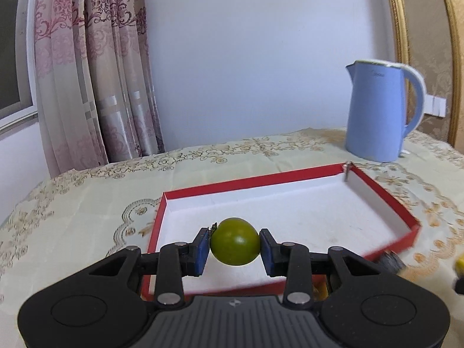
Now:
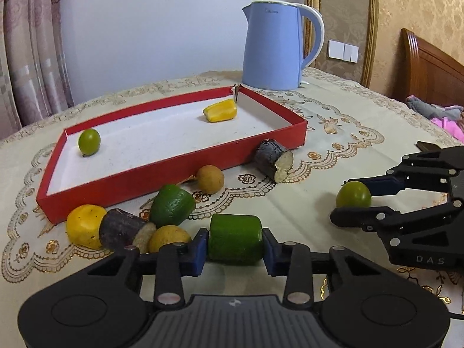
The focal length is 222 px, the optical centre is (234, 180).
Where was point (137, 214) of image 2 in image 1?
hidden
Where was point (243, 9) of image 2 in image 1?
[347, 67]
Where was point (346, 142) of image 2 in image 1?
[446, 238]
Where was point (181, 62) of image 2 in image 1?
[275, 109]
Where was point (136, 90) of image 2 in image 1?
[236, 146]
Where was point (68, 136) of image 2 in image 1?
[167, 200]
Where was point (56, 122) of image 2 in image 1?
[149, 169]
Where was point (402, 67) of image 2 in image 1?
out of view
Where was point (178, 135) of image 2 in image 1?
[293, 224]
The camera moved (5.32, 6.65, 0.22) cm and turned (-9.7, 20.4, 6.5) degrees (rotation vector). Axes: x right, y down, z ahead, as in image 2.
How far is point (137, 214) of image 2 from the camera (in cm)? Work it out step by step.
In image 1: hidden, so can't triangulate
Estimated depth ≈ 18.7 cm
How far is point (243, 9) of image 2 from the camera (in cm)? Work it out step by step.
In image 1: (347, 67)
Lens distortion: too large to triangulate
Estimated depth ≈ 43.8 cm
